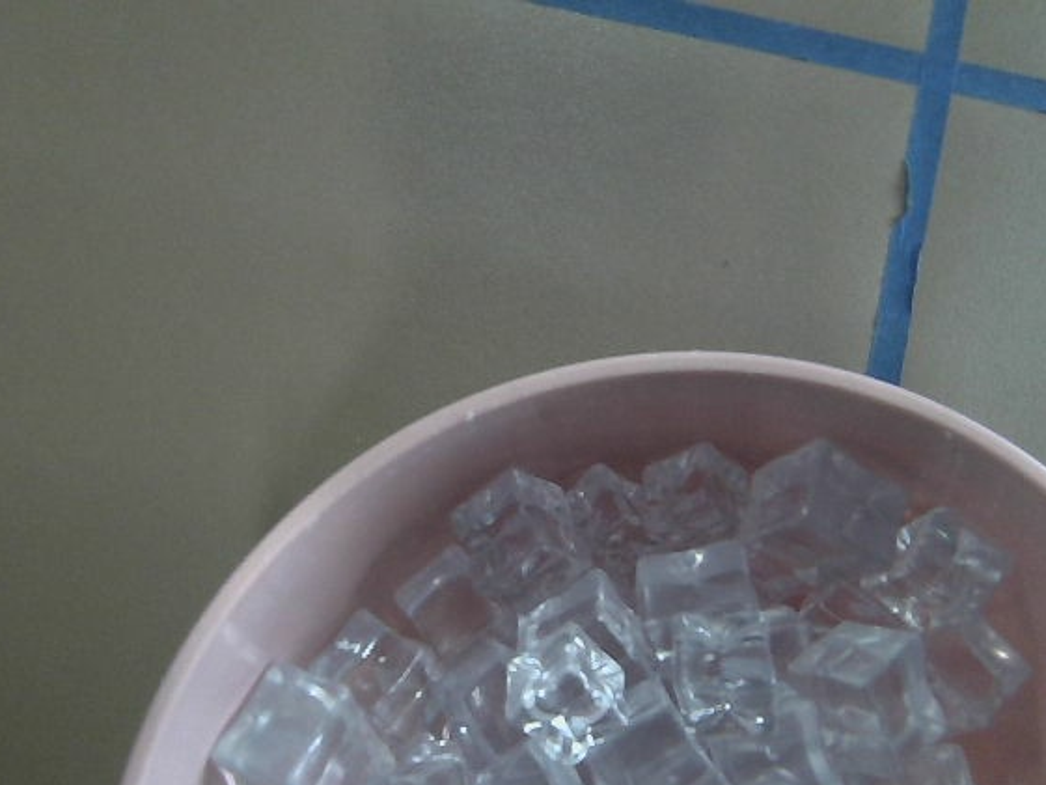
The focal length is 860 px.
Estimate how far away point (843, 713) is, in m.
0.18
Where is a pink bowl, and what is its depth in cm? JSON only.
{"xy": [368, 526], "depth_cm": 17.0}
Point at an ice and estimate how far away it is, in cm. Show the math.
Position in the image: (564, 685)
Endpoints: (523, 730), (606, 654)
Apparent size = √((606 - 523)² + (730 - 654)²) = 113 px
Actual size ≈ 2.3 cm
Distance = focal length · actual size / apparent size = 860 · 2.3 / 113 = 17.5 cm
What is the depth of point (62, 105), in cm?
24.6
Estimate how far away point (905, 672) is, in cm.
18.4
